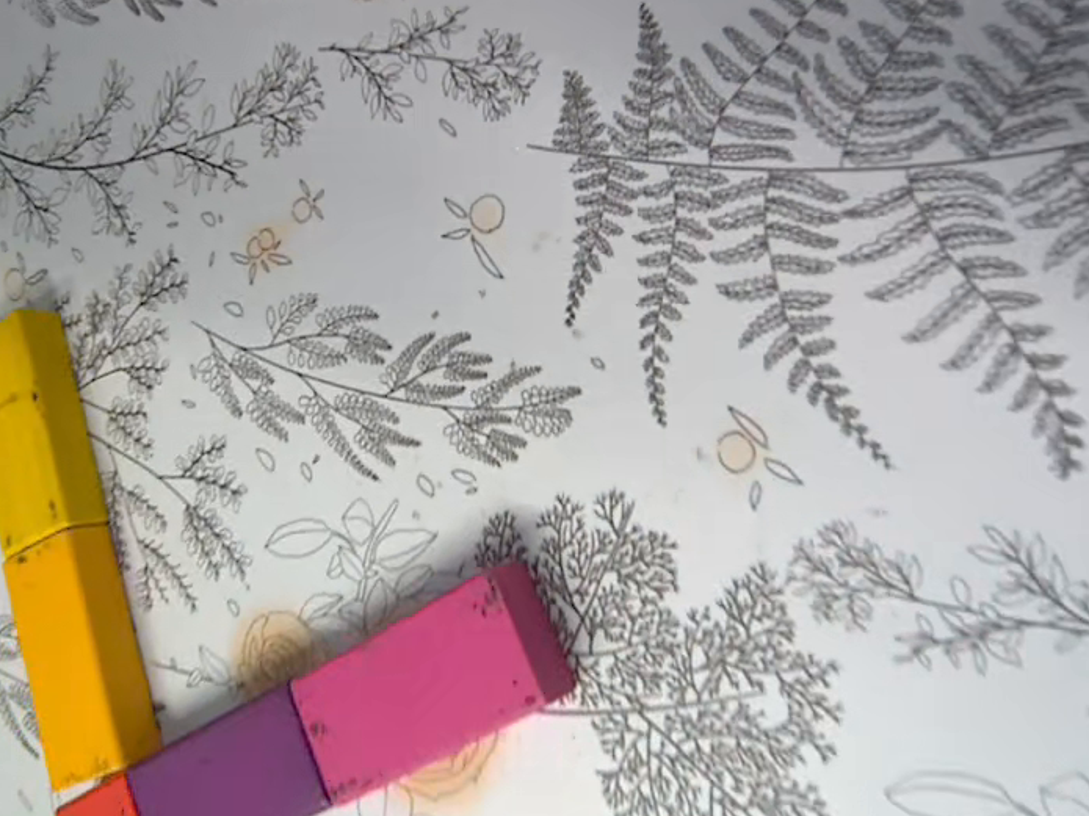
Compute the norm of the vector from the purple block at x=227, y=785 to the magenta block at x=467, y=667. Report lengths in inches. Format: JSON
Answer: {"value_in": 3}
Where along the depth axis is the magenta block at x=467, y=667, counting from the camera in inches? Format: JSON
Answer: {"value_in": 8}
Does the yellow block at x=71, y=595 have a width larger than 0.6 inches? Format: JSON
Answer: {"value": true}
